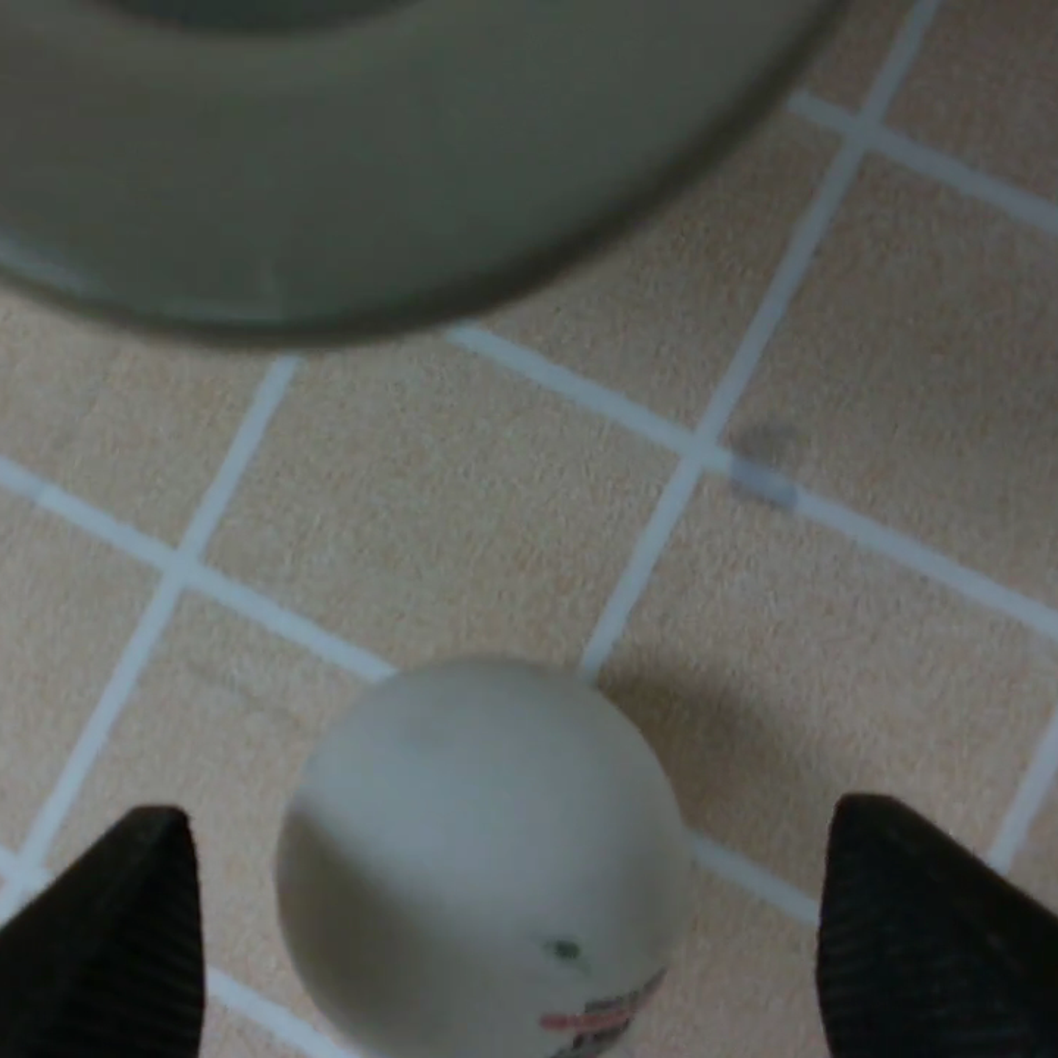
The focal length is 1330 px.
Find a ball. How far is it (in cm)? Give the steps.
Position in the image: (481, 850)
Edges: (276, 858), (689, 858)
Span in the image = 689 - 276 = 413 px
Actual span ≈ 3.8 cm
Depth = focal length · actual span / span in the image = 1330 · 3.8 / 413 = 12.2 cm
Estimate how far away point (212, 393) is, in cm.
15.9
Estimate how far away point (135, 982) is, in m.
0.100
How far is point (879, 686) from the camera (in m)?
0.149
